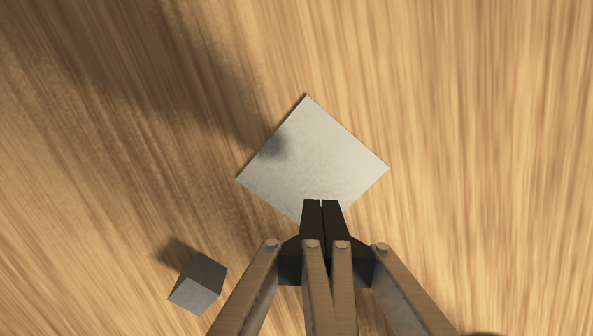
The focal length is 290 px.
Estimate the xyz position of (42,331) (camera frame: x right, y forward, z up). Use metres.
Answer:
(-0.208, 0.234, -0.133)

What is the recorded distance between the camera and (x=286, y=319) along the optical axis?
231 millimetres

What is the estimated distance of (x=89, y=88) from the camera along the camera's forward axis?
160mm

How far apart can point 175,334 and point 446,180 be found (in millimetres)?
242

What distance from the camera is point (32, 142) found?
0.564ft

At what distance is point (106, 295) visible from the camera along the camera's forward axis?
21.9cm

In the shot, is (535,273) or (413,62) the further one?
(535,273)

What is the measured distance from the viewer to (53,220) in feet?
0.63

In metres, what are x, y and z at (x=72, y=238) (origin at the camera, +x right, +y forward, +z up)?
(-0.156, 0.199, -0.049)

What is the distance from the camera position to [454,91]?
0.16m

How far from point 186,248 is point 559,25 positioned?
0.26m

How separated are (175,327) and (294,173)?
0.17 m

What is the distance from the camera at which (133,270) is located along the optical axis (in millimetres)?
210

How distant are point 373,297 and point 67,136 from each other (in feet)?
0.78

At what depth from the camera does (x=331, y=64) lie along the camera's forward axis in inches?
6.16

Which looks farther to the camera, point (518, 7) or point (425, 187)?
point (425, 187)

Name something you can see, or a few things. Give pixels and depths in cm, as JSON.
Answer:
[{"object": "tile", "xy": [311, 163], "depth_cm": 17.7}, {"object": "block", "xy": [198, 284], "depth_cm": 18.4}]
